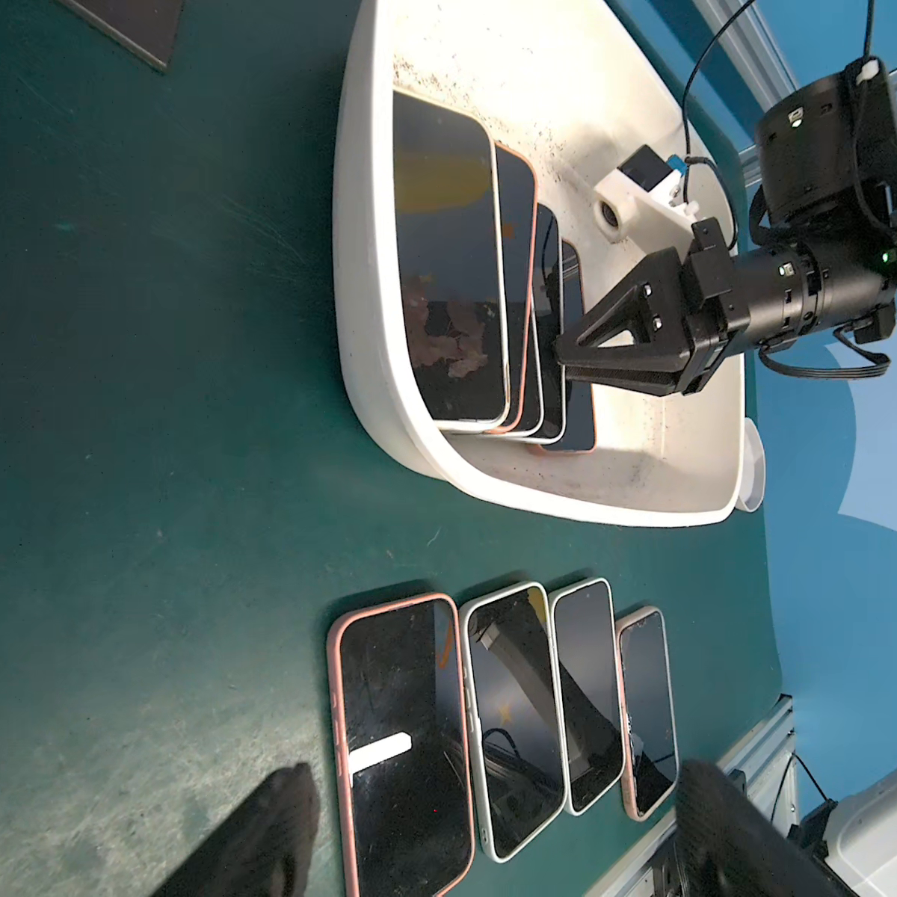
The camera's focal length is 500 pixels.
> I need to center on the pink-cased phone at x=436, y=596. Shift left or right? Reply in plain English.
The pink-cased phone at x=436, y=596? left.
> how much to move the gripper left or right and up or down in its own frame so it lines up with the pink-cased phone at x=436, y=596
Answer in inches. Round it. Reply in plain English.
You'd move 1 inch left and 3 inches down.
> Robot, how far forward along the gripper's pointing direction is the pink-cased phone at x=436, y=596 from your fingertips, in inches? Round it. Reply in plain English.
6 inches more.
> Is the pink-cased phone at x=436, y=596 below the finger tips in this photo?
No.
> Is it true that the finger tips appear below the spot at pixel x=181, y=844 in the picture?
No.
